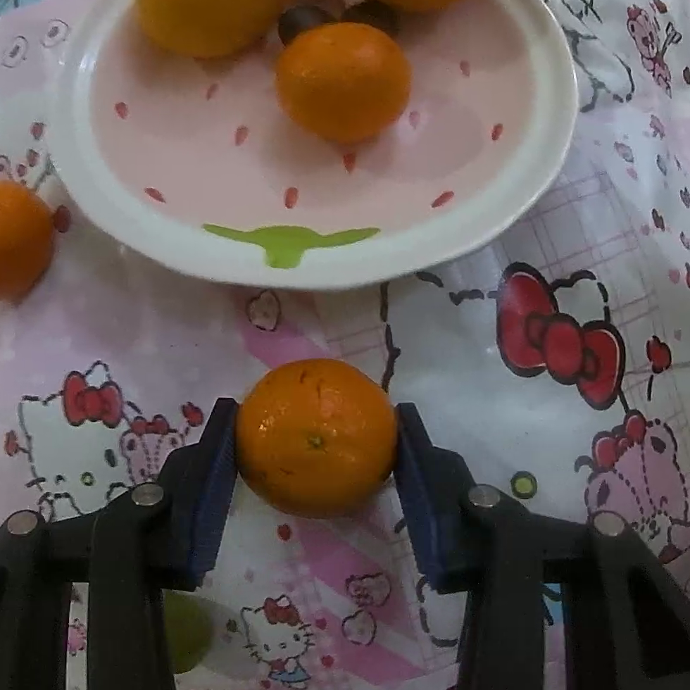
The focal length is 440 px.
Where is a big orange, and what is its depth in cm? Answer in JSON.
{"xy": [317, 428], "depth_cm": 9.7}
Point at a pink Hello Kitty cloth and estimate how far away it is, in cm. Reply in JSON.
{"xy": [641, 355], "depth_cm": 12.3}
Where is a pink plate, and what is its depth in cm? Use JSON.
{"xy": [188, 161], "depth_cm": 14.7}
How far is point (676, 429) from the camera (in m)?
0.113
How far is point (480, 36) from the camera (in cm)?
14.6
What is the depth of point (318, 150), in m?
0.147
